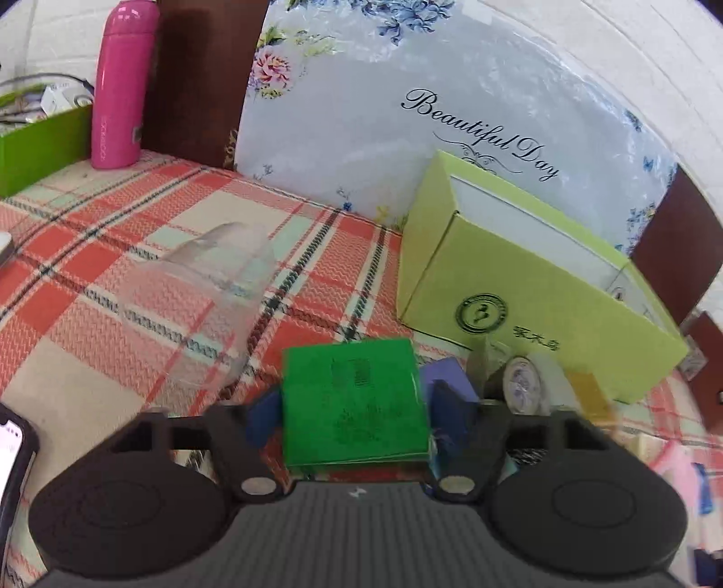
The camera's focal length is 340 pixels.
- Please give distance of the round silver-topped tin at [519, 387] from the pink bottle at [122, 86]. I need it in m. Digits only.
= 0.430
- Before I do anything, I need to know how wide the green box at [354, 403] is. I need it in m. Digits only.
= 0.058
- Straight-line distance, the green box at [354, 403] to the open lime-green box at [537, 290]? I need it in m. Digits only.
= 0.137
